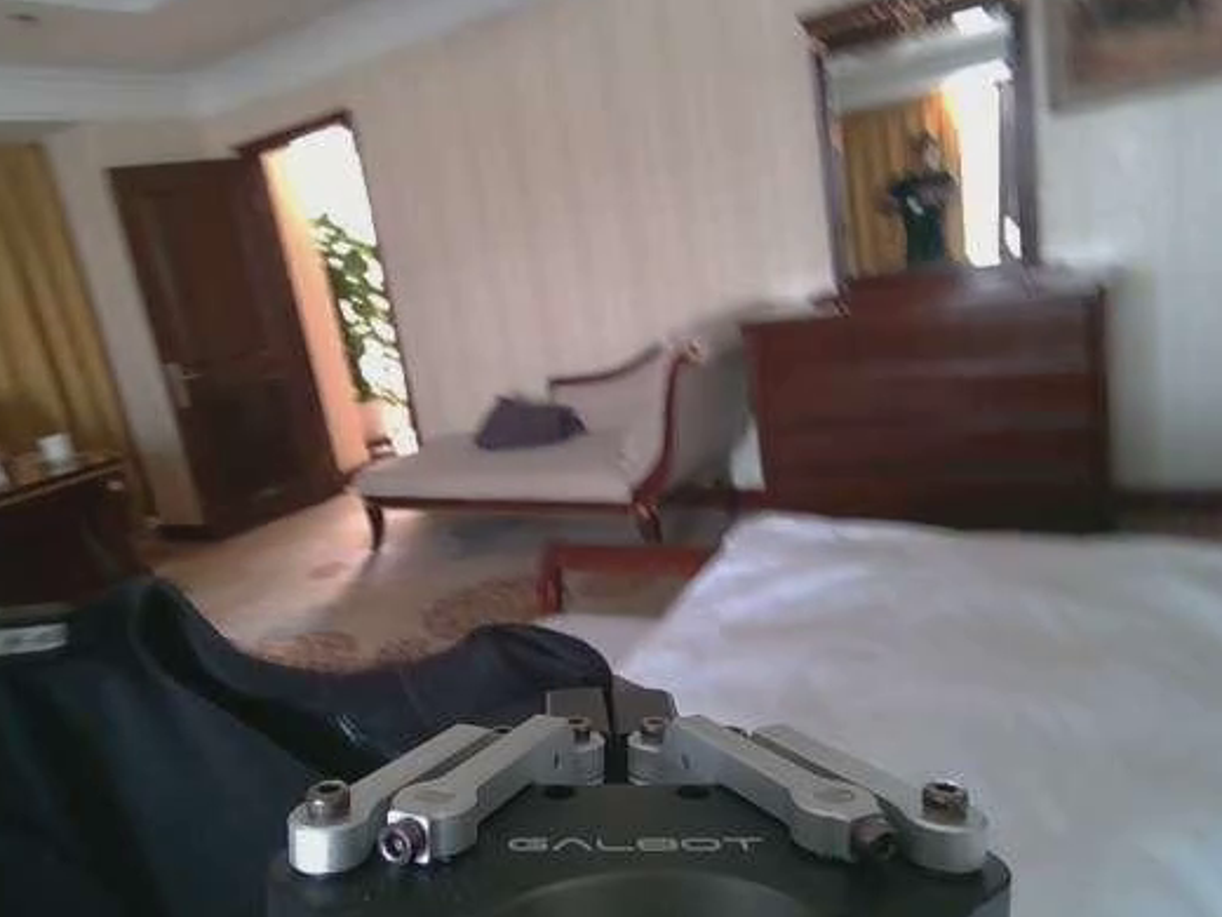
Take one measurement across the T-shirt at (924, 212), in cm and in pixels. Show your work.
Physical size ≈ 30.0 cm
Edge pixels: (920, 175), (931, 262)
Size in the image = sqrt((931 - 920)^2 + (262 - 175)^2) = 88 px
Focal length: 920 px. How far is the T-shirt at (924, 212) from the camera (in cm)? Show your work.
Depth = focal length * physical size / size in the image = 920 * 30.0 / 88 = 313.6 cm
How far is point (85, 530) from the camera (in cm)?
316.8
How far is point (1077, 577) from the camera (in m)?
1.441
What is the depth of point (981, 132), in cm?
304.9
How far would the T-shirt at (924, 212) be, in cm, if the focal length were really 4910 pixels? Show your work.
Depth = focal length * physical size / size in the image = 4910 * 30.0 / 88 = 1673.9 cm
